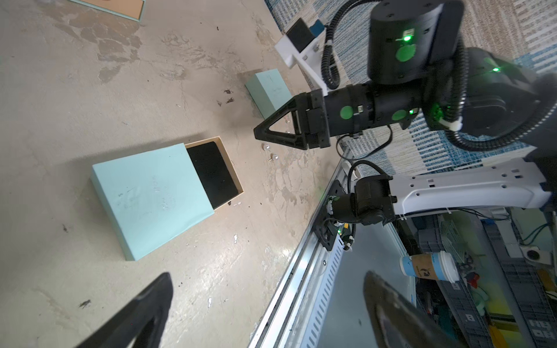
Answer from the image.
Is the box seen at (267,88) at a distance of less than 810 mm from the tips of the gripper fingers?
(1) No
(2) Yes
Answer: 2
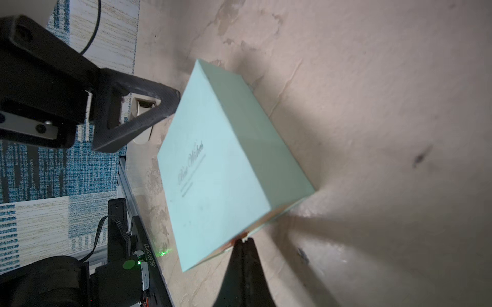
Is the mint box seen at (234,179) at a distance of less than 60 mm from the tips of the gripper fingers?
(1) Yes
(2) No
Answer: 1
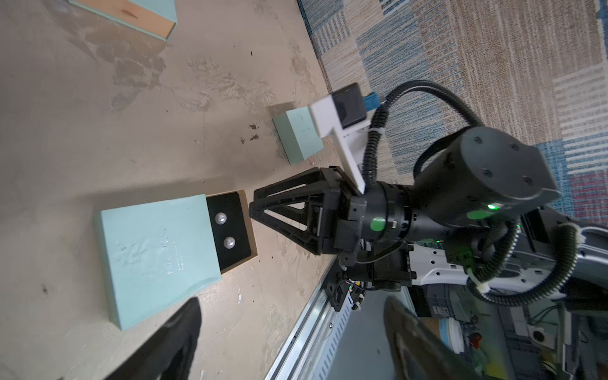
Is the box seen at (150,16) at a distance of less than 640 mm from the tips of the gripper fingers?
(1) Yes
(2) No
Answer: 1
